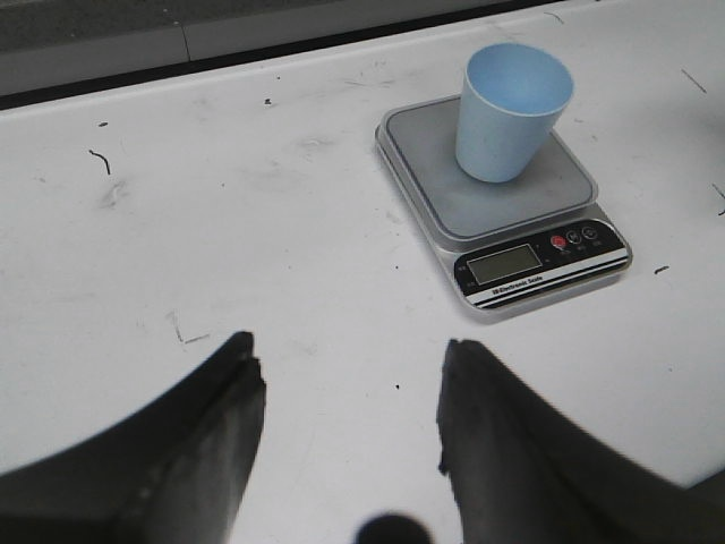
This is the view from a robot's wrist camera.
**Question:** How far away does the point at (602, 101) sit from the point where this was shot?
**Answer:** ~56.5 cm

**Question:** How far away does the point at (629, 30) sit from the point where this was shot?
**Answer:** ~63.9 cm

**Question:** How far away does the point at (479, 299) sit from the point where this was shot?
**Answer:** ~39.8 cm

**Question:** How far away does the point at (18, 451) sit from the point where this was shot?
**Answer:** ~34.1 cm

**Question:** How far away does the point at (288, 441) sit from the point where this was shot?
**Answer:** ~35.6 cm

